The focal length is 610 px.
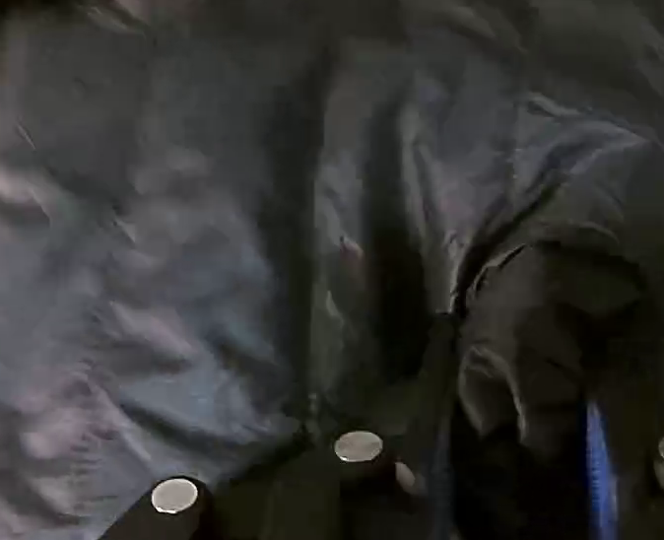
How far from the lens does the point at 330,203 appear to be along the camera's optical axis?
0.531ft

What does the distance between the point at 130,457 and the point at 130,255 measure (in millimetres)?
54

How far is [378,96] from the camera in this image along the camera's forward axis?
171 millimetres

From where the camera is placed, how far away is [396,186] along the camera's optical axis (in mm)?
162

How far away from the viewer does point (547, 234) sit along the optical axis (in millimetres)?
144

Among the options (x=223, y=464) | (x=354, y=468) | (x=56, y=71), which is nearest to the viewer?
(x=354, y=468)

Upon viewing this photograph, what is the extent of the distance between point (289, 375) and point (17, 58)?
156mm

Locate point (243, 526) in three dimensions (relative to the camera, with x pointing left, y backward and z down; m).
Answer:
(0.014, -0.077, 0.035)

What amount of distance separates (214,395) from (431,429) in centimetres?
7.4

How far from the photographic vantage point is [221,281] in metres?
0.15

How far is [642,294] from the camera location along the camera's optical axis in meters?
0.13

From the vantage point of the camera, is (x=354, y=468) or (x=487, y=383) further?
(x=487, y=383)

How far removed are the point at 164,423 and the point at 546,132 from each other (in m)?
0.13

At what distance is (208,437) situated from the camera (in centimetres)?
14.3

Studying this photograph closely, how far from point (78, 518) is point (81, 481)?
0.01 metres

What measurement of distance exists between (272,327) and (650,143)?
11.3cm

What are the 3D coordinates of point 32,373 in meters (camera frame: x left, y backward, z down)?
(0.088, -0.159, 0.032)

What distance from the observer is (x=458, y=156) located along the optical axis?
0.524ft

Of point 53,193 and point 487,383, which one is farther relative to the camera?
point 53,193

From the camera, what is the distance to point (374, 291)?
0.502ft

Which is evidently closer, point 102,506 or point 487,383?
point 487,383

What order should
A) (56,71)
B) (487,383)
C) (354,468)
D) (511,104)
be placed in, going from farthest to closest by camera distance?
1. (56,71)
2. (511,104)
3. (487,383)
4. (354,468)

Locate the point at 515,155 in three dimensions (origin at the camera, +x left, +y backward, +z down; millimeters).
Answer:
(-49, -155, -31)
